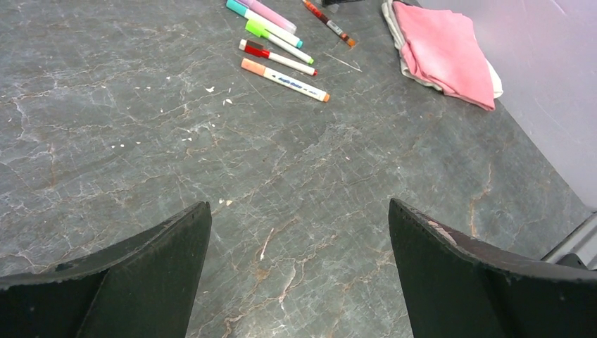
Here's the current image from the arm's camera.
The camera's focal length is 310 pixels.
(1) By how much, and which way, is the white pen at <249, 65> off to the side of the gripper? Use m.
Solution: 0.065 m to the left
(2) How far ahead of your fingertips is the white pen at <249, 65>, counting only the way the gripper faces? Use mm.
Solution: 268 mm
